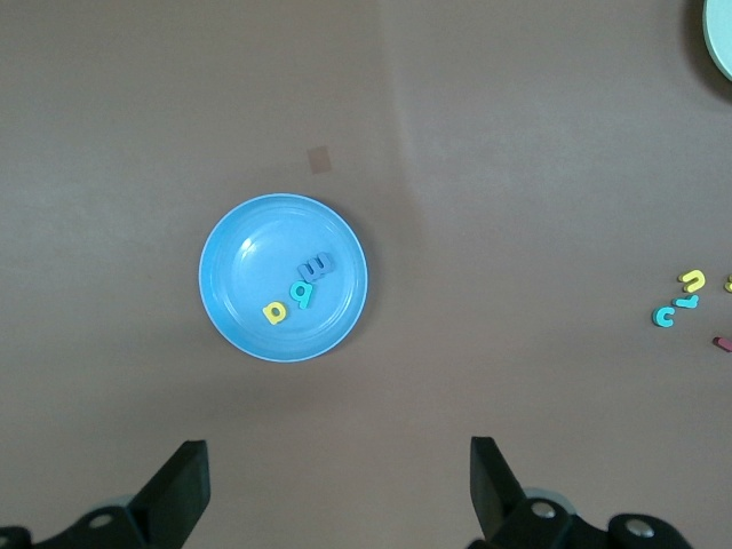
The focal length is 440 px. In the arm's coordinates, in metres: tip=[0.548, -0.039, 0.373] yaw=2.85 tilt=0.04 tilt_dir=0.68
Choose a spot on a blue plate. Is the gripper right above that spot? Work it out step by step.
Blue plate: at (265, 245)
Spot straight below the gripper: (367, 293)
Offset right in the image ~ -0.122 m
Offset up in the image ~ 0.062 m
Image right, in the arm's axes = (cos(yaw), sin(yaw)) = (cos(2.85), sin(2.85)) = (-0.958, 0.287)
Image up, in the arm's axes = (-sin(yaw), cos(yaw)) = (-0.287, -0.958)
Move = offset right * image right + offset up * image up = -0.122 * (-0.958, 0.287) + 0.062 * (-0.287, -0.958) = (0.099, -0.094) m
Target = tip + move = (0.548, -0.039) + (0.099, -0.094) = (0.647, -0.133) m
Length of the move = sqrt(0.099**2 + (-0.094)**2) = 0.137 m
Lined up (within 0.02 m)? 0.137 >= 0.02, so no
